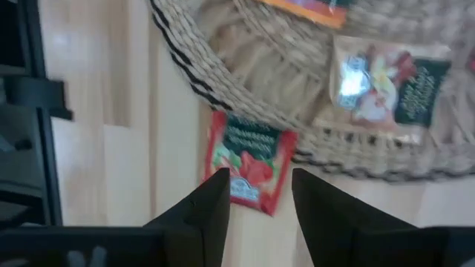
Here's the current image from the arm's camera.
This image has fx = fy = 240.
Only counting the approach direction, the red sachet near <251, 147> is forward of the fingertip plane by seventy-five millimetres.
